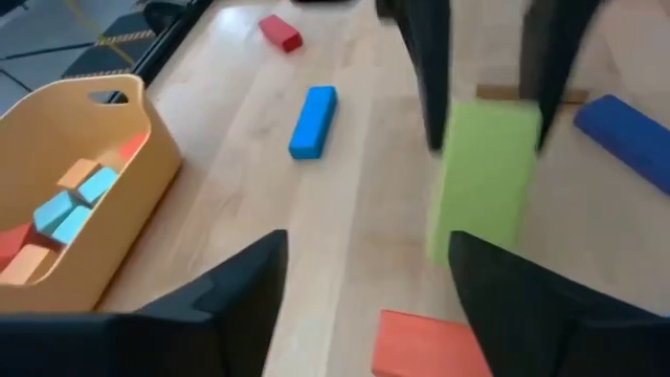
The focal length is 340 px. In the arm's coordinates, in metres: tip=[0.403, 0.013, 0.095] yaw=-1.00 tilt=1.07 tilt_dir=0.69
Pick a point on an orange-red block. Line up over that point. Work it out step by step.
Orange-red block: at (426, 347)
Spot straight below the gripper: (392, 324)
Error right in the image ≈ 0.014 m
Error up in the image ≈ -0.010 m
Image right, in the arm's axes = (cos(yaw), sin(yaw)) = (cos(-1.00), sin(-1.00)) = (0.540, -0.841)
Image up, in the arm's axes = (-sin(yaw), cos(yaw)) = (0.841, 0.540)
Move = error right × image right + error up × image up = 0.014 × (0.540, -0.841) + (-0.010) × (0.841, 0.540) = (-0.001, -0.017) m
Goal = tip + move = (0.403, 0.013) + (-0.001, -0.017) = (0.402, -0.004) m
Distance to move = √((-0.001)² + (-0.017)²) = 0.017 m
Already lined up (within 0.02 m)? 0.017 < 0.02, so yes
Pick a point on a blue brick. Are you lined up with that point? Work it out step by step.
Blue brick: at (310, 132)
Spot straight below the gripper: (392, 324)
Error right in the image ≈ -0.051 m
Error up in the image ≈ 0.162 m
Image right, in the arm's axes = (cos(yaw), sin(yaw)) = (cos(-1.00), sin(-1.00)) = (0.540, -0.841)
Image up, in the arm's axes = (-sin(yaw), cos(yaw)) = (0.841, 0.540)
Move = error right × image right + error up × image up = -0.051 × (0.540, -0.841) + 0.162 × (0.841, 0.540) = (0.109, 0.130) m
Goal = tip + move = (0.403, 0.013) + (0.109, 0.130) = (0.512, 0.143) m
Distance to move = √(0.109² + 0.130²) = 0.170 m
Lined up (within 0.02 m)? 0.170 ≥ 0.02, so no
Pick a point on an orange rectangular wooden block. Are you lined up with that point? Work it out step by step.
Orange rectangular wooden block: at (85, 167)
Spot straight below the gripper: (392, 324)
Error right in the image ≈ -0.255 m
Error up in the image ≈ 0.156 m
Image right, in the arm's axes = (cos(yaw), sin(yaw)) = (cos(-1.00), sin(-1.00)) = (0.540, -0.841)
Image up, in the arm's axes = (-sin(yaw), cos(yaw)) = (0.841, 0.540)
Move = error right × image right + error up × image up = -0.255 × (0.540, -0.841) + 0.156 × (0.841, 0.540) = (-0.007, 0.299) m
Goal = tip + move = (0.403, 0.013) + (-0.007, 0.299) = (0.396, 0.312) m
Distance to move = √((-0.007)² + 0.299²) = 0.299 m
Lined up (within 0.02 m)? 0.299 ≥ 0.02, so no
